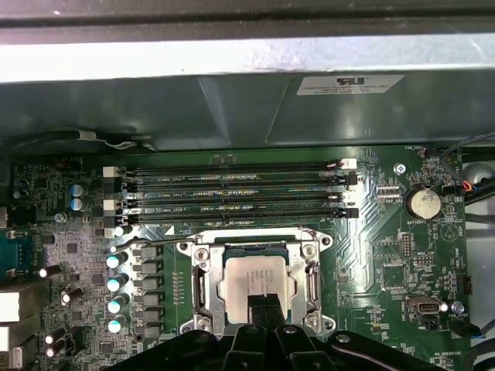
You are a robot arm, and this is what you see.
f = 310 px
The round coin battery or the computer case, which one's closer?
the computer case
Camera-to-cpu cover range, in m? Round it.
approx. 0.20 metres
